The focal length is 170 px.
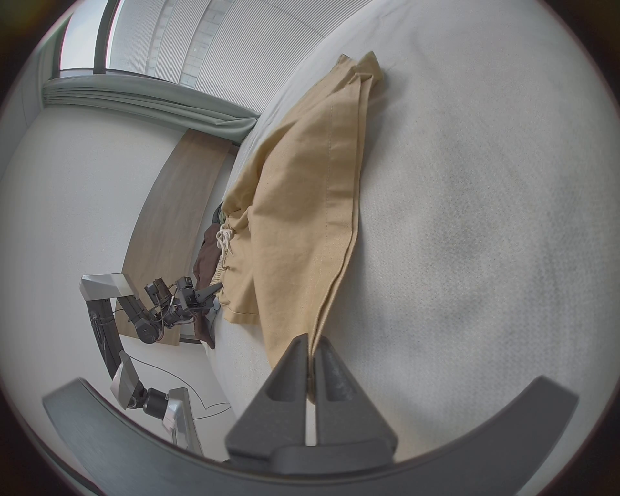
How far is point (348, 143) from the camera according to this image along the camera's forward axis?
0.105 meters

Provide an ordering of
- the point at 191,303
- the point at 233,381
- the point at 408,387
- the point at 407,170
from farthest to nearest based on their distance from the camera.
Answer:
the point at 191,303 > the point at 233,381 > the point at 407,170 > the point at 408,387

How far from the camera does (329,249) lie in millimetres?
109

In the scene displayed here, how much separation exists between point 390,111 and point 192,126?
55.39 inches

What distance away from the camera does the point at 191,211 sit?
898 mm

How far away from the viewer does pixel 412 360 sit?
6.5cm

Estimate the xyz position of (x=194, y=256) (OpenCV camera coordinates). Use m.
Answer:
(-0.675, 0.043, 0.870)

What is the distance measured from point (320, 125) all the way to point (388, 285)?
11.5 centimetres

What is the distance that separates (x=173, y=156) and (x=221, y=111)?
0.461m

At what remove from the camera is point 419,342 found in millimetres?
65

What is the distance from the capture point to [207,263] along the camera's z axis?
18.62 inches

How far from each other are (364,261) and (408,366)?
2.55 inches

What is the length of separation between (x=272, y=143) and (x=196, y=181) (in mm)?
1112

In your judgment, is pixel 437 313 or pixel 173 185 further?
pixel 173 185

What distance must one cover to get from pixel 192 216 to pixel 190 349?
78.1 centimetres

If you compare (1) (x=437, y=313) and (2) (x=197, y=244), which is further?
(2) (x=197, y=244)

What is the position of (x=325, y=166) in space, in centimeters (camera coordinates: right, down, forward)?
(1.1, -5.8, 11.1)

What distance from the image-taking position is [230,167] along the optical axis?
1121mm

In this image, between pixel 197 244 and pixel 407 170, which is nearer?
pixel 407 170

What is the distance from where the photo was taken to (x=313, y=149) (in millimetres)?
107

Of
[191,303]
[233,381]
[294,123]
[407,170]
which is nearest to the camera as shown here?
[407,170]

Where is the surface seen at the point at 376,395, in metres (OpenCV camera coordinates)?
(0.037, 0.082, 0.071)

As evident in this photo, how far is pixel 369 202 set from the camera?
0.108 metres
